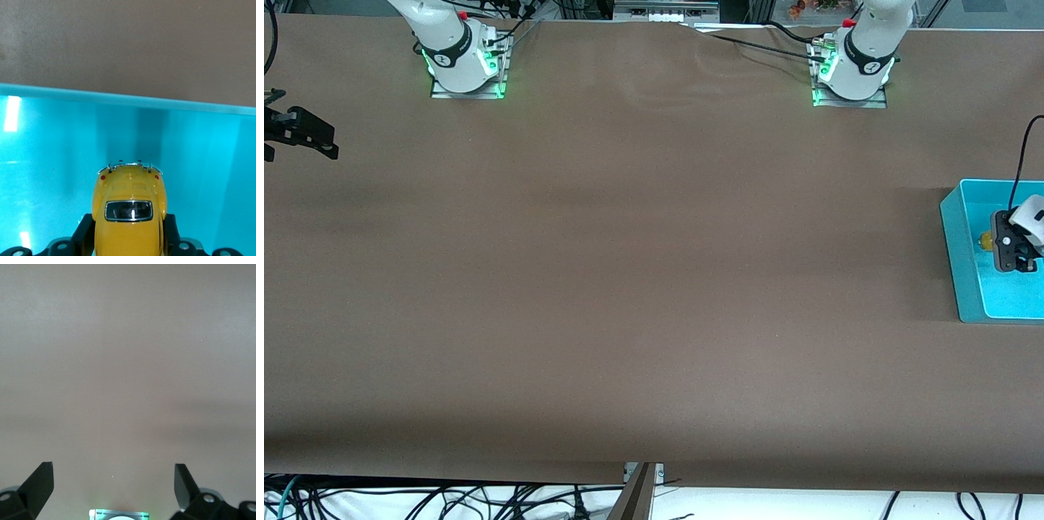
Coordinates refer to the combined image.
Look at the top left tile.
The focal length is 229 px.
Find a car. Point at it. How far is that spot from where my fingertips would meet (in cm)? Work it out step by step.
Where the fingertips would meet: at (129, 226), depth ≈ 16.4 cm
Car: at (129, 202), depth ≈ 12.3 cm
Ahead = object depth - fingertip depth = 12.3 - 16.4 = -4.1 cm
Right of the fingertips ≈ 0.3 cm
Down from the fingertips ≈ -2.9 cm
Distance = √(ahead² + right² + down²) = √((-4.1)² + 0.3² + (-2.9)²) = 5.0 cm
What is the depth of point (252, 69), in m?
0.216
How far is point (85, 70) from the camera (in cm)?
17.1
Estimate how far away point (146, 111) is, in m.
0.194
